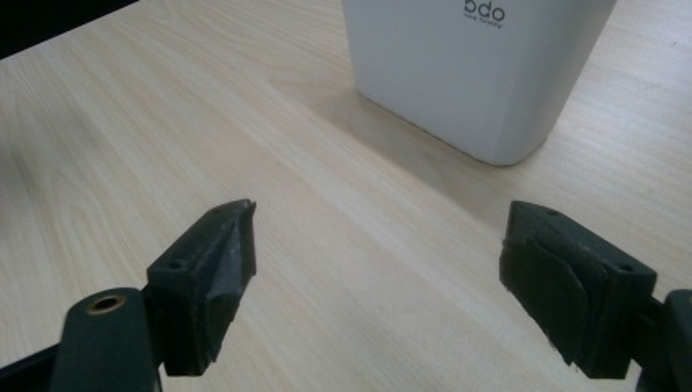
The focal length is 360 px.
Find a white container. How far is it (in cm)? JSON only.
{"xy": [469, 64], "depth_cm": 18.0}
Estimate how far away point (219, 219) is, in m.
0.084
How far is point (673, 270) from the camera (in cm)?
17.7
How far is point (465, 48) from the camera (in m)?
0.175
